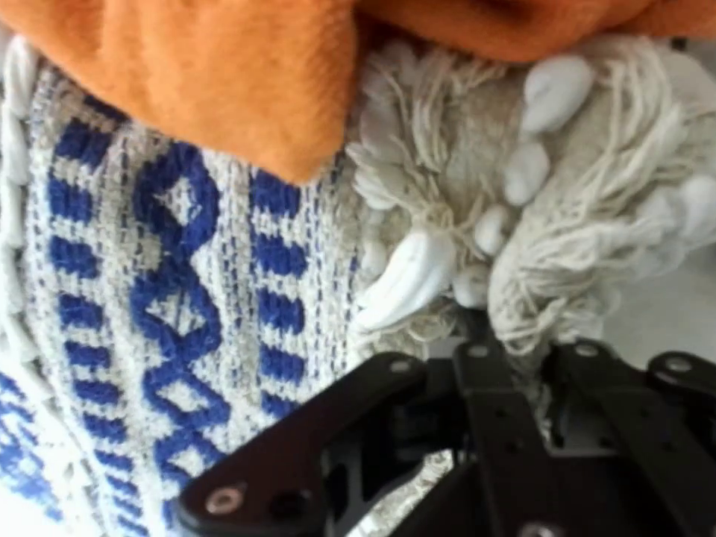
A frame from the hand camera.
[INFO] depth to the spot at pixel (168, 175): 17.1 centimetres
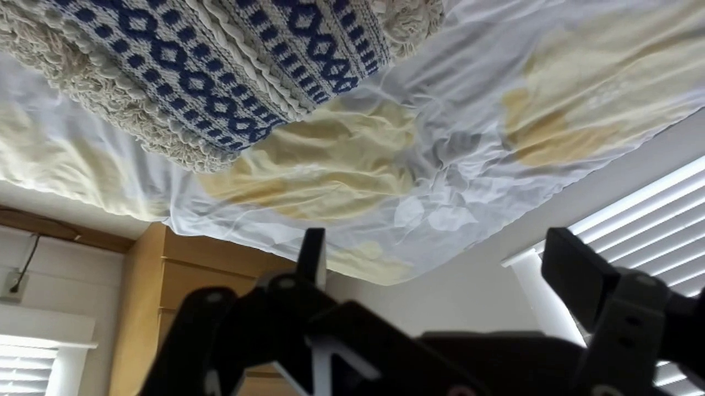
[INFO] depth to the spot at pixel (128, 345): 183.6 centimetres
